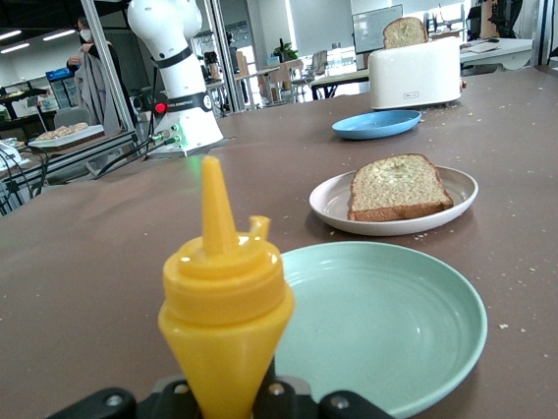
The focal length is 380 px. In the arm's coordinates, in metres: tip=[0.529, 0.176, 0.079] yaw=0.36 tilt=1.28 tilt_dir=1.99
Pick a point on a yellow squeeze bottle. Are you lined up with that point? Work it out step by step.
Yellow squeeze bottle: at (227, 309)
Where the gripper would land, going straight down: below the image
Error right in the image ≈ 0.011 m
Error up in the image ≈ -0.039 m, after correcting for the viewing angle (in raw pixels, the point is above the landing spot)
Image right, in the arm's axes = (cos(yaw), sin(yaw)) = (cos(0.36), sin(0.36)) = (0.936, 0.352)
Image up, in the arm's axes = (-sin(yaw), cos(yaw)) = (-0.352, 0.936)
Move = error right * image right + error up * image up = 0.011 * (0.936, 0.352) + (-0.039) * (-0.352, 0.936) = (0.024, -0.033) m
New position = tip + move = (0.529, 0.176) + (0.024, -0.033) = (0.553, 0.143) m
Distance to move = sqrt(0.024^2 + (-0.033)^2) = 0.041 m
Lined up (within 0.02 m)? 0.041 >= 0.02, so no
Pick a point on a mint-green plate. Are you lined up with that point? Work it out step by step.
Mint-green plate: at (388, 325)
Where the gripper would land, going straight down: below the image
Error right in the image ≈ 0.090 m
Error up in the image ≈ 0.102 m
Image right, in the arm's axes = (cos(yaw), sin(yaw)) = (cos(0.36), sin(0.36)) = (0.936, 0.352)
Image up, in the arm's axes = (-sin(yaw), cos(yaw)) = (-0.352, 0.936)
Move = error right * image right + error up * image up = 0.090 * (0.936, 0.352) + 0.102 * (-0.352, 0.936) = (0.048, 0.127) m
New position = tip + move = (0.529, 0.176) + (0.048, 0.127) = (0.577, 0.303) m
Distance to move = sqrt(0.048^2 + 0.127^2) = 0.136 m
Lined up (within 0.02 m)? 0.136 >= 0.02, so no
